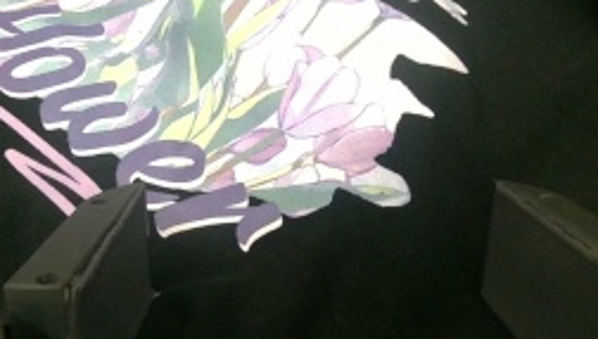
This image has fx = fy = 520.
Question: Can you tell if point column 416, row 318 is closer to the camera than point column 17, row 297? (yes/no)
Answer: No

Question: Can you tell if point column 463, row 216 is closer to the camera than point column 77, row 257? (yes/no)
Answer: No

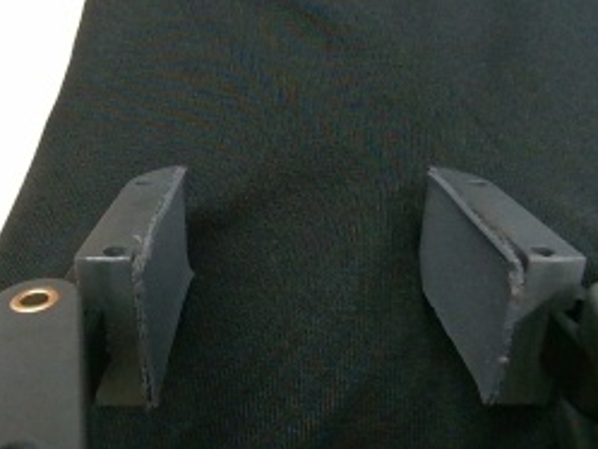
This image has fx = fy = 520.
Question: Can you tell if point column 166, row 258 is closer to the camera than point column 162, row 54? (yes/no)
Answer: Yes

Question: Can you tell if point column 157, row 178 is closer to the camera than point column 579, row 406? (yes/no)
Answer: No

